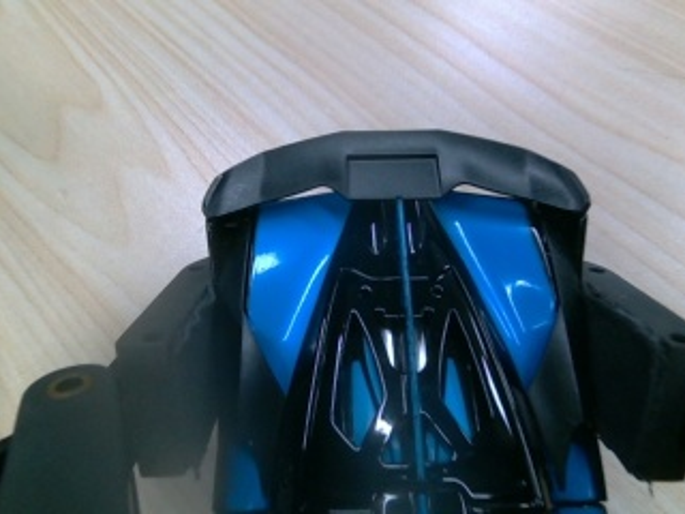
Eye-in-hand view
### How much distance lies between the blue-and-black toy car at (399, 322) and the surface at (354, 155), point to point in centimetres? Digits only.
2.9

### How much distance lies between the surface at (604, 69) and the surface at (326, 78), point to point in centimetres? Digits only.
9.4

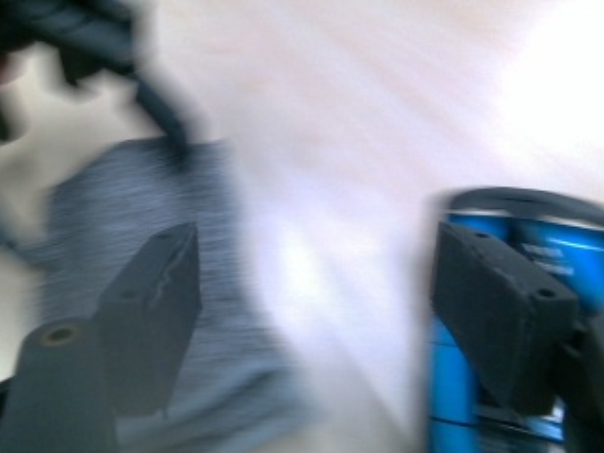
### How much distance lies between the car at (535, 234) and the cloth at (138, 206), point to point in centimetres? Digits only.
16.0

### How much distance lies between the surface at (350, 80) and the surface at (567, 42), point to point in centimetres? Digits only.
15.1

